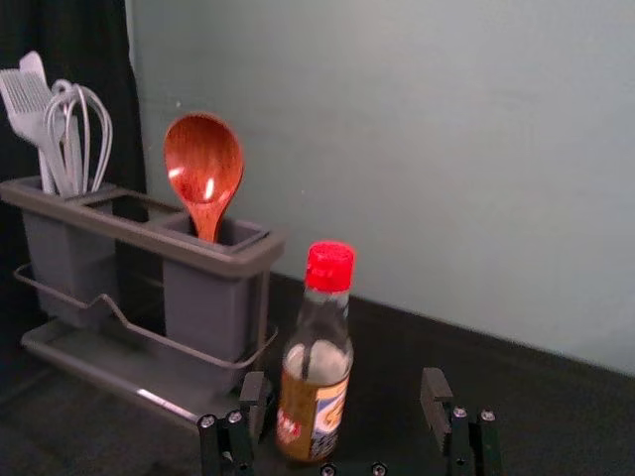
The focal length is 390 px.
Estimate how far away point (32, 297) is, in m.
0.439
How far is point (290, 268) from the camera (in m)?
0.915
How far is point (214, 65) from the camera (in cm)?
82.0
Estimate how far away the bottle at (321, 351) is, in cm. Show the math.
Actual size ≈ 4.6 cm
Endpoints: (285, 346), (353, 357)
Size in pixels = √((353 - 285)² + (357 - 346)²) = 69 px
Distance from the camera = focal length × actual size / size in pixels = 390 × 4.6 / 69 = 26.0 cm
